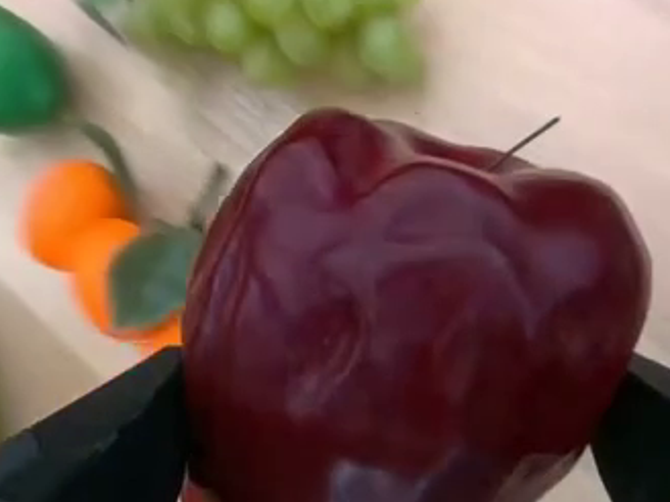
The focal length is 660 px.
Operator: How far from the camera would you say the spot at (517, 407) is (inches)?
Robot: The spot at (517, 407) sits about 3.1 in away.
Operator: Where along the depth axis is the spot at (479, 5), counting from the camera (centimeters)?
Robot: I'd estimate 24.2 cm.
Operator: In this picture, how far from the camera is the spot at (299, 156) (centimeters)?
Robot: 8.8 cm or so.
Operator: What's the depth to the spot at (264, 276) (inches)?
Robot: 3.3 in or so.
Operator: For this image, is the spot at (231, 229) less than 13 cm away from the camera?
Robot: Yep
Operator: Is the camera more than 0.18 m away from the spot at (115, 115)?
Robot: Yep
